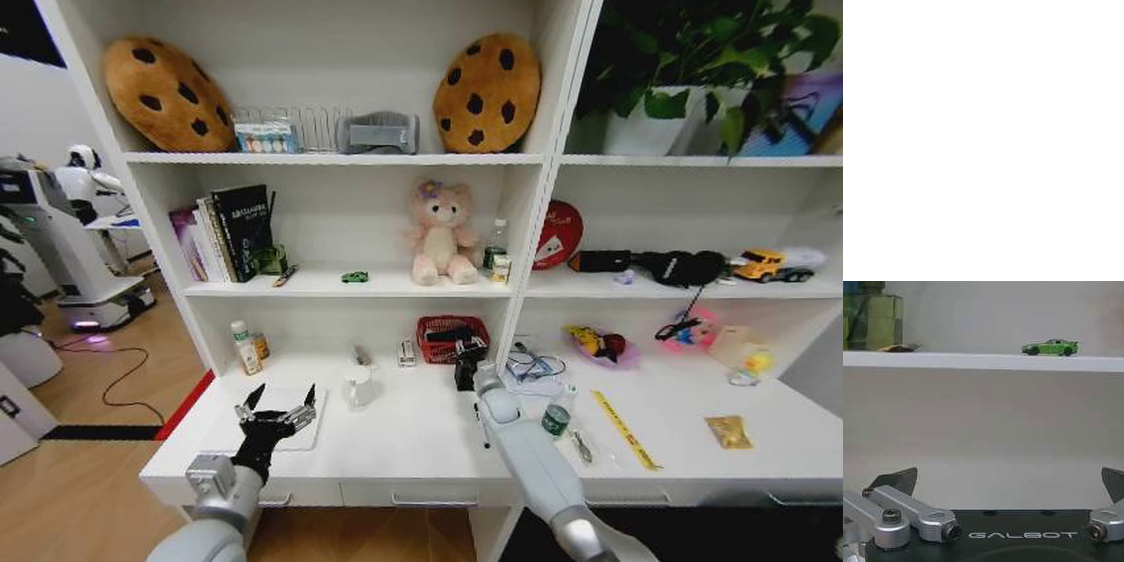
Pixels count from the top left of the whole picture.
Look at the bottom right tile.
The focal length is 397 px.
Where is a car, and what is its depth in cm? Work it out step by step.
Pixel: (1049, 348)
Endpoints: (1022, 346), (1078, 348)
Size in the image = sqrt((1078 - 1022)**2 + (348 - 346)**2) = 56 px
Actual size ~ 8.3 cm
Distance = focal length * actual size / size in the image = 397 * 8.3 / 56 = 58.8 cm
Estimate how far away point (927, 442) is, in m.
0.768
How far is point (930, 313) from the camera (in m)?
0.745
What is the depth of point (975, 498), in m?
0.782
